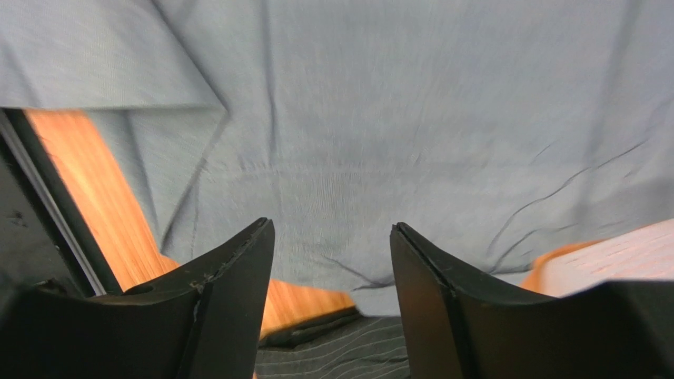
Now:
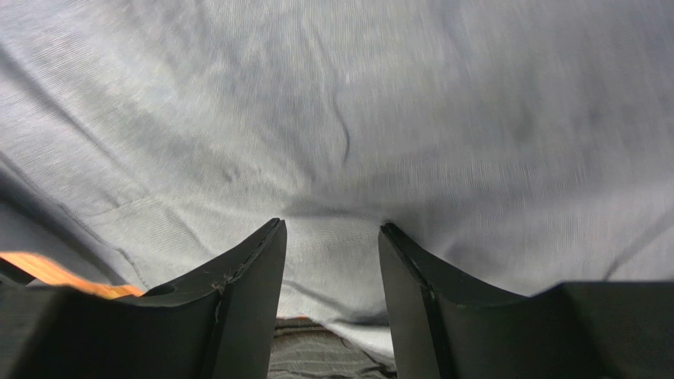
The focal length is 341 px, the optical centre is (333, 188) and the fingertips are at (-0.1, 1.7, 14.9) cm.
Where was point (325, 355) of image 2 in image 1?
[393, 331]
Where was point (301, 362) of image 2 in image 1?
[372, 345]
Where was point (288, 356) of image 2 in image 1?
[359, 340]
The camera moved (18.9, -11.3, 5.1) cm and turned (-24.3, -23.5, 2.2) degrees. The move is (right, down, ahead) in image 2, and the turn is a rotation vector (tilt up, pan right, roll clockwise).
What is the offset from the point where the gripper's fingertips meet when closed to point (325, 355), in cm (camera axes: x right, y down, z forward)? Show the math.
Match in image 1: (393, 331)
Lens distortion: small
Without the rotation = (393, 331) rotated by (24.3, 23.5, -2.2) degrees = (551, 182)
Shift in x = 551 − 325 = 226 px
Pixels from centre = 551 − 333 = 218 px
Depth = (focal length × move right − pixels from centre × move ahead) ÷ shift = (341 × 18.9 − 218 × 5.1) ÷ 226 = (6444.9 − 1111.8) ÷ 226 = 5333.1 ÷ 226 = 23.6 cm
Right of the camera ≈ -0.5 cm
Down from the camera ≈ 11.7 cm
Offset = (right, down, depth) − fingertips = (-0.5, 11.7, 23.6) − (-0.1, 1.7, 14.9) = (-0.4, 10.0, 8.7) cm
Between the fingers? no
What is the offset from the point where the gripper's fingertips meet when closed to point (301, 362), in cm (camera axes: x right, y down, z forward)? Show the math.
Match in image 1: (372, 345)
Lens distortion: small
Without the rotation = (372, 345) rotated by (24.3, 23.5, -2.2) degrees = (523, 194)
Shift in x = 523 − 301 = 222 px
Pixels from centre = 523 − 333 = 190 px
Depth = (focal length × move right − pixels from centre × move ahead) ÷ shift = (341 × 18.9 − 190 × 5.1) ÷ 222 = (6444.9 − 969) ÷ 222 = 5475.9 ÷ 222 = 24.7 cm
Right of the camera = (x − centre x) × depth ÷ focal length = (301 − 333) × 24.7 ÷ 341 = -2.3 cm
Down from the camera = (y − centre y) × depth ÷ focal length = (362 − 188) × 24.7 ÷ 341 = 12.6 cm
Offset = (right, down, depth) − fingertips = (-2.3, 12.6, 24.7) − (-0.1, 1.7, 14.9) = (-2.2, 10.9, 9.8) cm
Between the fingers? no
